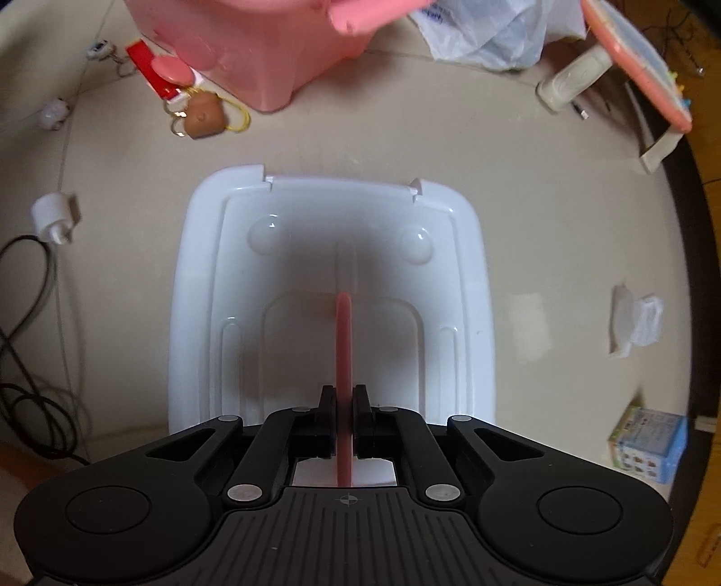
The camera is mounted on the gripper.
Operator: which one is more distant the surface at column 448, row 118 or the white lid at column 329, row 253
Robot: surface at column 448, row 118
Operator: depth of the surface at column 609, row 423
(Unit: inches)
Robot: 14
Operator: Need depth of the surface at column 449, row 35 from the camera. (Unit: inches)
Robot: 11
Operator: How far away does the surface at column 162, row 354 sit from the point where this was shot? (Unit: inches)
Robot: 9
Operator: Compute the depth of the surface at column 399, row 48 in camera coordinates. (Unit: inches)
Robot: 11
